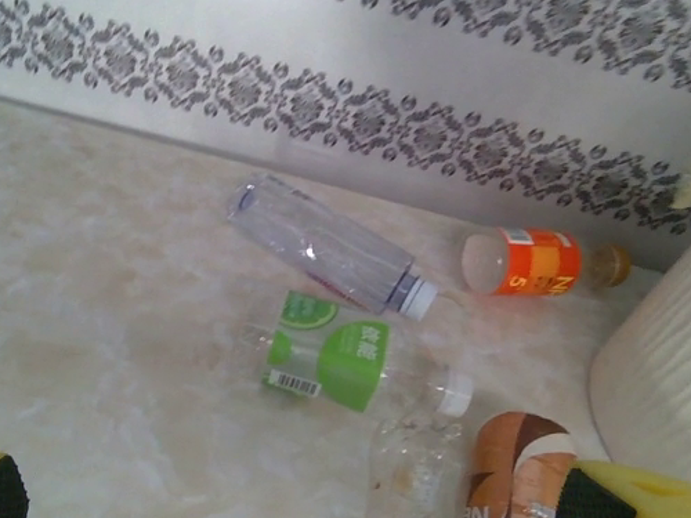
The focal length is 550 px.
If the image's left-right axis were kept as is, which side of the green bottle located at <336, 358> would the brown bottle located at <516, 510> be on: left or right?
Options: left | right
right
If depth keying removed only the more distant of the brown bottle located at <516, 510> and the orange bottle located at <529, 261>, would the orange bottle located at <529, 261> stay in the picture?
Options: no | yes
no
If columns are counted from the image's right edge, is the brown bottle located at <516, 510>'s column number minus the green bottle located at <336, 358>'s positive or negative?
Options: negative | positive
negative
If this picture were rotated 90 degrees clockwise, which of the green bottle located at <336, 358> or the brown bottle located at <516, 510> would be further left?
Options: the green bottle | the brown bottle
the brown bottle
